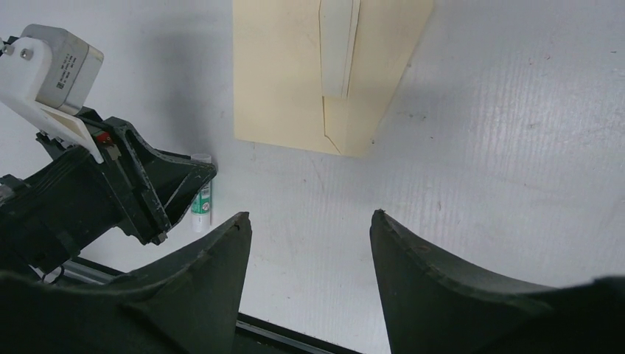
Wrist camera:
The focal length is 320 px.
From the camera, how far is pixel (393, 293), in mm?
That's 107 mm.
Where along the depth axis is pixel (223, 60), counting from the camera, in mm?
293 mm.
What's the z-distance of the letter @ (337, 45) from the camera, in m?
Maybe 0.247 m.
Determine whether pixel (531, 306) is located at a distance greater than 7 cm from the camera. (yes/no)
no
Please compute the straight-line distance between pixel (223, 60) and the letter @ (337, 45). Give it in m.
The distance is about 0.112 m.
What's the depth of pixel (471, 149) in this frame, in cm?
It's about 23.2 cm away.
